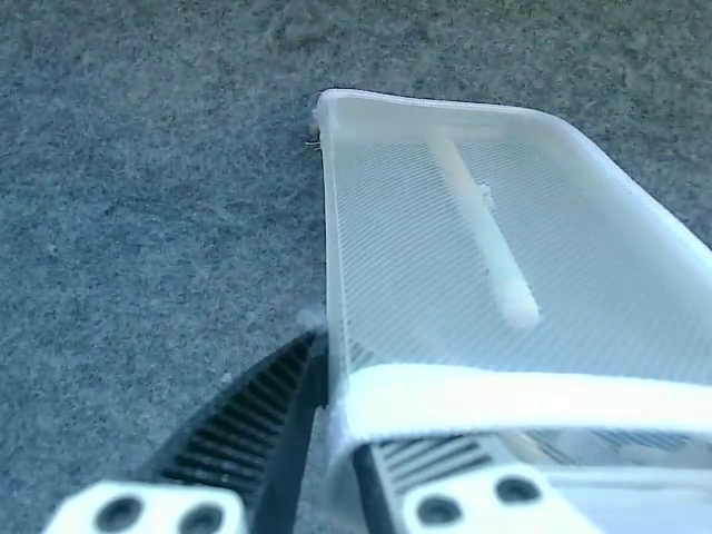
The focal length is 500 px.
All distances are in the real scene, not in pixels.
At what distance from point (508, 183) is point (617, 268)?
6.6 centimetres

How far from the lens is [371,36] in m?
0.294

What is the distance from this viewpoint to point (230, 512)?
0.234 ft

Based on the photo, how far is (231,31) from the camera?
0.967ft

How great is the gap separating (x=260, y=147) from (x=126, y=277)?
10.0 centimetres

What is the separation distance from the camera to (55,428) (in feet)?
0.813

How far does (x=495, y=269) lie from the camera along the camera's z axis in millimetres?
207

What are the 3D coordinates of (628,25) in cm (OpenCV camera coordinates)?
(16.0, -14.1, 29.4)

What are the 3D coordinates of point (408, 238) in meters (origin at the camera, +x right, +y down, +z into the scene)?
(0.023, -0.012, 0.214)

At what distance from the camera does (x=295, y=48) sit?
293 mm

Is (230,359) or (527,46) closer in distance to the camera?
(230,359)

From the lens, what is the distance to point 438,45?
0.293 m

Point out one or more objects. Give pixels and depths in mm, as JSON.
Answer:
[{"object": "pale stick", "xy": [484, 239], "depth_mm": 217}]

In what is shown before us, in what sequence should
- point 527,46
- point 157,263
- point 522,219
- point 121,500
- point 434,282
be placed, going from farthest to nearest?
1. point 527,46
2. point 157,263
3. point 522,219
4. point 434,282
5. point 121,500

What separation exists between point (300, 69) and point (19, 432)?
0.240 m

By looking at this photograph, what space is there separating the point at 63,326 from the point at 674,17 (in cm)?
38.3

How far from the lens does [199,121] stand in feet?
0.926

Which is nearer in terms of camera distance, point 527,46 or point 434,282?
point 434,282
